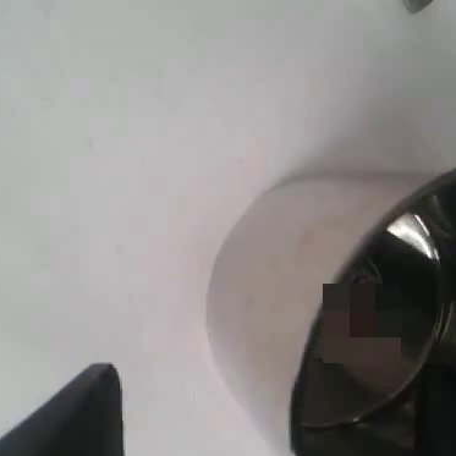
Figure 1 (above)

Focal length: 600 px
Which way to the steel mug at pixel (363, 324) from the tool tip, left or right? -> right
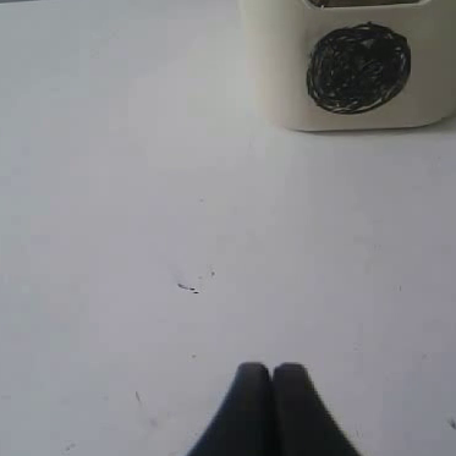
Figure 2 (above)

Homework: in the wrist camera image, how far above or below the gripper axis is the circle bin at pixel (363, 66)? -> up: 1.8 inches
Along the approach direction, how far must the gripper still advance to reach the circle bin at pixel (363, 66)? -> roughly 10.8 inches
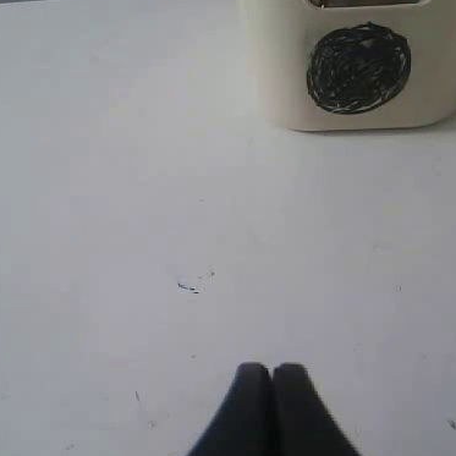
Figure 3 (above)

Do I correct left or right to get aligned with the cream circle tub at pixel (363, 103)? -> right
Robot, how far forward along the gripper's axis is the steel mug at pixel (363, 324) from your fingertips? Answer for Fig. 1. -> roughly 2.4 inches
